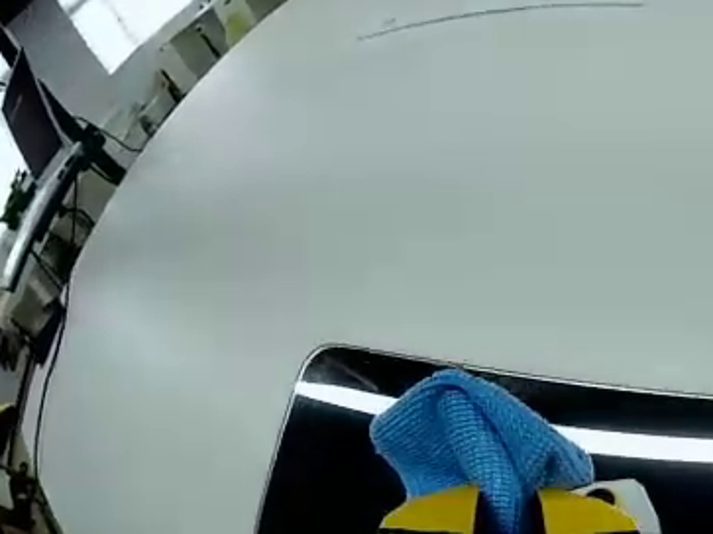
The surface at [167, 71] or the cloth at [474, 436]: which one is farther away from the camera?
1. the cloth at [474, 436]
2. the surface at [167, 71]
2

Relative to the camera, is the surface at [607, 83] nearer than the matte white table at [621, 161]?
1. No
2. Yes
1

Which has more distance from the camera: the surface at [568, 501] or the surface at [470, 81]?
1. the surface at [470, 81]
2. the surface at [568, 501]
1

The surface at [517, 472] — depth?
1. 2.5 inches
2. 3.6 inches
2

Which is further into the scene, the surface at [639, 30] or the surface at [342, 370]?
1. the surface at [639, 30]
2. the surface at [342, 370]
1

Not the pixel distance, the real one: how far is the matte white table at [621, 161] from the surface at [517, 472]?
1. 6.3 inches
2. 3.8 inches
1

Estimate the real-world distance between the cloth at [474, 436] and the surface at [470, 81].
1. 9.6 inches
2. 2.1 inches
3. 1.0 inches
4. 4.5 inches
1

